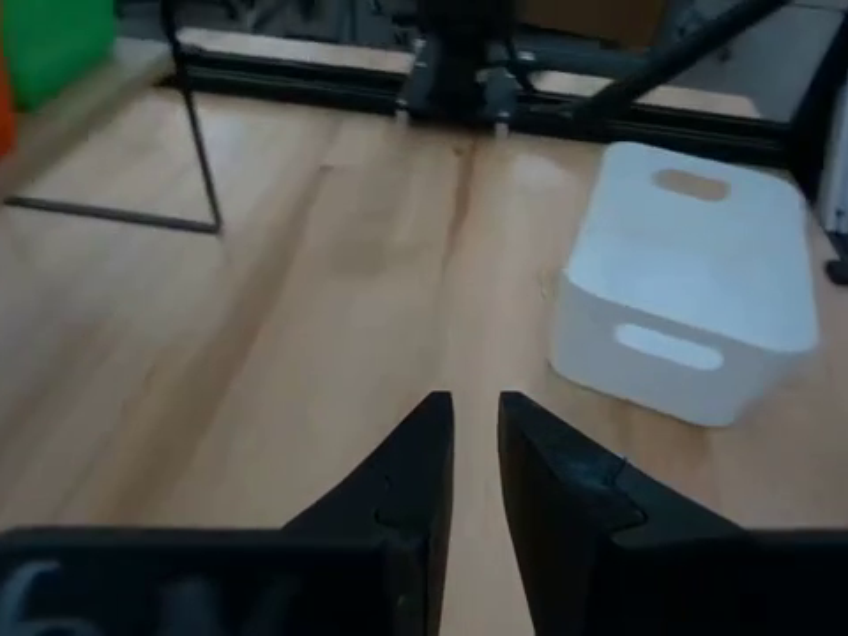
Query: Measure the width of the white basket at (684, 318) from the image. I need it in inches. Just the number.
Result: 5.6
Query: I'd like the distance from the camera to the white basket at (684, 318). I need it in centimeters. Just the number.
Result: 30.8
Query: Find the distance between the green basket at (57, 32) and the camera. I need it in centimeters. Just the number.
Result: 29.1
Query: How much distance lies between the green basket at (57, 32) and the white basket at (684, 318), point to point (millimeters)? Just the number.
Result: 361
